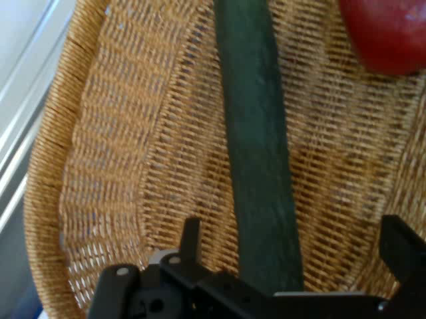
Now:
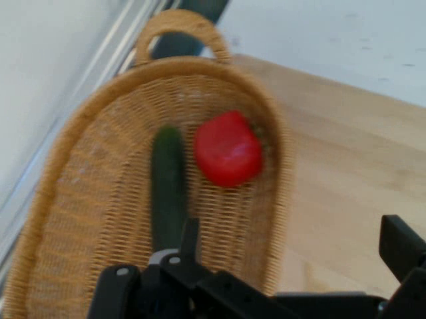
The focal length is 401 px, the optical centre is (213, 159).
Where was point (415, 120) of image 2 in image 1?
out of view
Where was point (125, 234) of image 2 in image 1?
[198, 124]
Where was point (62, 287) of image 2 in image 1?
[107, 187]
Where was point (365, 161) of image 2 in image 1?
out of view
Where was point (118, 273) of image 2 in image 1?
on the gripper
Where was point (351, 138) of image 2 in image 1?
out of view
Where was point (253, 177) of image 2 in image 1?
out of view
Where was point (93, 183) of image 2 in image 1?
[153, 40]
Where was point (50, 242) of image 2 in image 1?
[90, 124]
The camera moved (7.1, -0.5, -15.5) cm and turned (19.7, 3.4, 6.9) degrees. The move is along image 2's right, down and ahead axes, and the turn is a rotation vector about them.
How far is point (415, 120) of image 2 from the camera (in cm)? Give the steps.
Match in image 1: out of view, so can't triangulate
Depth by eye ≈ 39.8 cm
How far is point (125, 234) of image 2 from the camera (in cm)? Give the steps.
Match in image 1: (198, 124)
Lens distortion: small
Corrected for the turn = (198, 124) rotated by (-19.7, -3.4, -6.9) degrees = (177, 268)
Shift in x = 177 - 125 = 52 px
Pixels from centre = 177 - 213 = -36 px
Depth = (focal length · move right - pixels from centre · move ahead) / shift = (401 · 7.1 - (-36) · (-15.5)) / 52 = (2847.1 - 558) / 52 = 2289.1 / 52 = 44.0 cm
